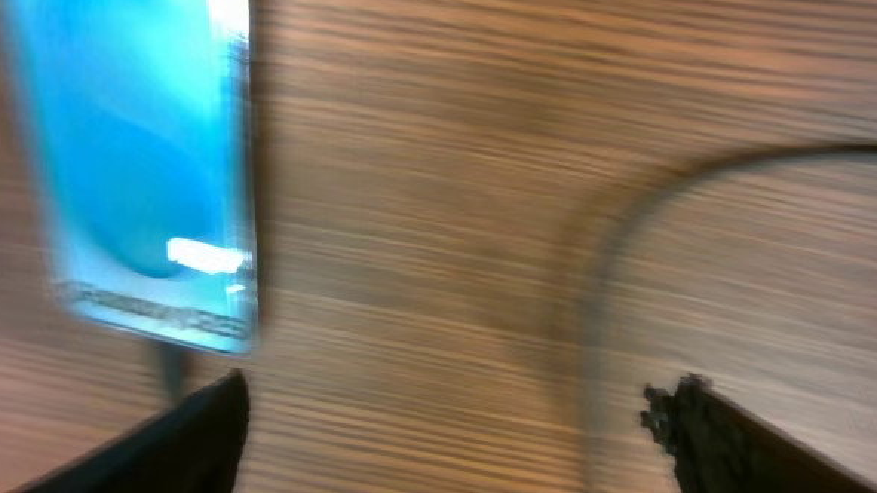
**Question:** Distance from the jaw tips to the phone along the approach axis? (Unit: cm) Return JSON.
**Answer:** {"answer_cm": 6.4}

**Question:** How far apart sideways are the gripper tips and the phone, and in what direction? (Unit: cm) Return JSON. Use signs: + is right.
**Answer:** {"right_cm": -8.8}

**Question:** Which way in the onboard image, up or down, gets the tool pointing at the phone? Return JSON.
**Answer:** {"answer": "up"}

